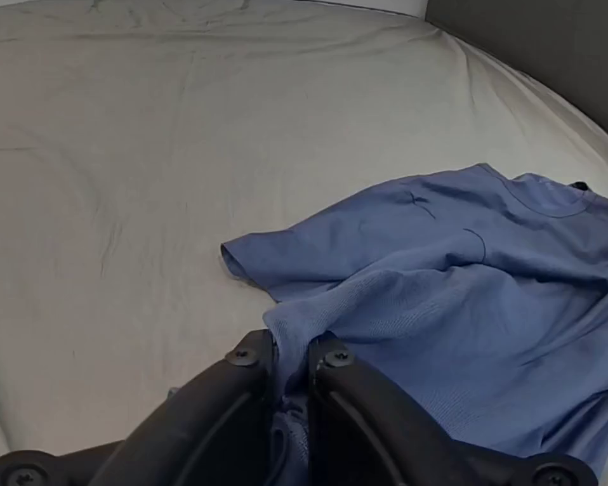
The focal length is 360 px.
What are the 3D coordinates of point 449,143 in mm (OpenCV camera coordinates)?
(220, -143, 500)

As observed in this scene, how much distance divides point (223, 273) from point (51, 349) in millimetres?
146

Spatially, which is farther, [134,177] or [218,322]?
[134,177]

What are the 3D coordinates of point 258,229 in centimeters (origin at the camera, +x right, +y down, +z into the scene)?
(-4.1, -1.2, 32.5)

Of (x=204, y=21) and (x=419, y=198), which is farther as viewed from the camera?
(x=204, y=21)

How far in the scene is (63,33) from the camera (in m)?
0.606

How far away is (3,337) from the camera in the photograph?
20.3cm

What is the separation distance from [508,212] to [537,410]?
0.195 m

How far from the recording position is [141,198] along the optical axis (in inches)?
12.75

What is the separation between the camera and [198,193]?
0.343 metres

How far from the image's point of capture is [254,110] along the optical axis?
1.545 ft

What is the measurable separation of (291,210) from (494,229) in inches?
7.54

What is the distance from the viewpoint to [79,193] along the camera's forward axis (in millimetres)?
312

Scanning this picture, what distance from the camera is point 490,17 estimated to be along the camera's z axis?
0.943 metres

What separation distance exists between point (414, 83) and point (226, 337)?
61.8cm

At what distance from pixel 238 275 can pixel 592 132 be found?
901mm

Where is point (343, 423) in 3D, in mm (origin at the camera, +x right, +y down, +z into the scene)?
(9, 42, 77)

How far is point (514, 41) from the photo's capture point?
887 mm

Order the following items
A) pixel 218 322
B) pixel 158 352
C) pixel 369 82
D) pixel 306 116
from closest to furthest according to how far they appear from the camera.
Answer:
1. pixel 158 352
2. pixel 218 322
3. pixel 306 116
4. pixel 369 82

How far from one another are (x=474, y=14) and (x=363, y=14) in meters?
0.405

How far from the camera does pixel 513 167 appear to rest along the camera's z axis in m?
0.483

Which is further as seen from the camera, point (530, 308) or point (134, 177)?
point (134, 177)

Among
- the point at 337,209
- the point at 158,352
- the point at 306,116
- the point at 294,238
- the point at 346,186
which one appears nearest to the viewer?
the point at 158,352
